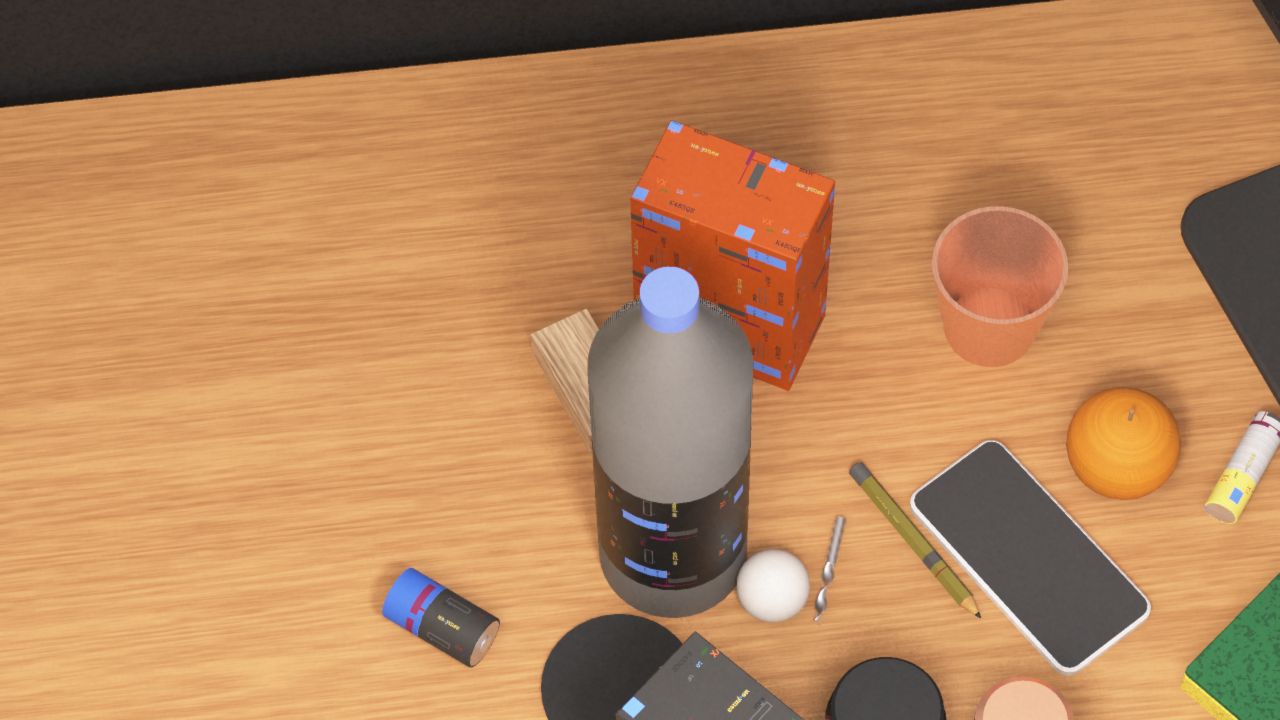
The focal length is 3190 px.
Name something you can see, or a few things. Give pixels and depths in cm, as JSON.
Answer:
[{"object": "ball", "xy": [773, 585], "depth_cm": 183.5}]

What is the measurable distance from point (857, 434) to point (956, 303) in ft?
0.35

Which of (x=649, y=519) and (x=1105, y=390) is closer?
(x=649, y=519)

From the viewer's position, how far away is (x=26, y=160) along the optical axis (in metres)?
2.03

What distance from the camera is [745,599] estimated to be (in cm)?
184.5

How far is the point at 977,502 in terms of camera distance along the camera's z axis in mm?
1894

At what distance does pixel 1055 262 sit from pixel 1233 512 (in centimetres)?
18.2

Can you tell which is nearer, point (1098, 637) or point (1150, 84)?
point (1098, 637)

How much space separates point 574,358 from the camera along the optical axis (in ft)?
6.32

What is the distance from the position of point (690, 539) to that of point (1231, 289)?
407 mm

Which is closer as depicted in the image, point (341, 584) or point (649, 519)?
point (649, 519)

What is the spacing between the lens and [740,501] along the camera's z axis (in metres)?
1.78

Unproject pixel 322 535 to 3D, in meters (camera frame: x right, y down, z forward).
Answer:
(-0.189, 0.105, 1.899)

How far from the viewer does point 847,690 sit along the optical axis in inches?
67.37

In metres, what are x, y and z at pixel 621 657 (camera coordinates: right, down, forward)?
(-0.011, 0.173, 1.855)

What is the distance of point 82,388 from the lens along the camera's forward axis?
194.9 cm

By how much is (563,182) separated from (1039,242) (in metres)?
0.31

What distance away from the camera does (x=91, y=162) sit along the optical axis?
2026 millimetres
